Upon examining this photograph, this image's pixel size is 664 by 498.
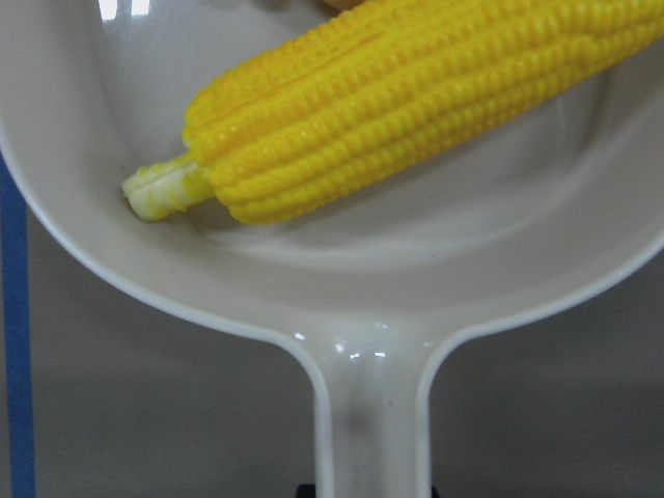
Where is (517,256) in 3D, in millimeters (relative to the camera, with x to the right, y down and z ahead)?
(62, 2, 161)

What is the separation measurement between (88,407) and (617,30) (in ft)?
0.752

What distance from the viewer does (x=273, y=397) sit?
0.203 metres

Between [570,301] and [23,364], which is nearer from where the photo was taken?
[570,301]

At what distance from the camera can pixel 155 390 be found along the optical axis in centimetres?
20.0

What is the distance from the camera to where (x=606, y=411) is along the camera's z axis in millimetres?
212

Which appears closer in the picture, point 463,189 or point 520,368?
point 463,189

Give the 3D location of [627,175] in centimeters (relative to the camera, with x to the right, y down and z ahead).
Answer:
(9.5, -2.5, 15.5)

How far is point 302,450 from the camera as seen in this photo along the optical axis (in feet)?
0.677

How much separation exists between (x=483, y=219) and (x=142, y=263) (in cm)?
12.2

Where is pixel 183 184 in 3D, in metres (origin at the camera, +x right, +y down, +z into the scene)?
(-0.046, -0.021, 0.148)

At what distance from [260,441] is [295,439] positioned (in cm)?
1.5

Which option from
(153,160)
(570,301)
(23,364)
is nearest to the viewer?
(570,301)

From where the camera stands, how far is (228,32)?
175mm

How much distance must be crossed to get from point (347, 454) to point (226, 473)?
101mm

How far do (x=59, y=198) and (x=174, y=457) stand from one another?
0.417 feet

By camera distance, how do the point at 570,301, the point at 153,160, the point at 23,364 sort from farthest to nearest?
1. the point at 23,364
2. the point at 153,160
3. the point at 570,301

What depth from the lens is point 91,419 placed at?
200 mm

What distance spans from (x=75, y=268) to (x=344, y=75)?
133 millimetres

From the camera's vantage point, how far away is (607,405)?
0.211 metres

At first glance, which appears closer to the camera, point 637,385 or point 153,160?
point 153,160

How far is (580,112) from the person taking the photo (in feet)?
0.591

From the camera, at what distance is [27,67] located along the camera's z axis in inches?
5.45
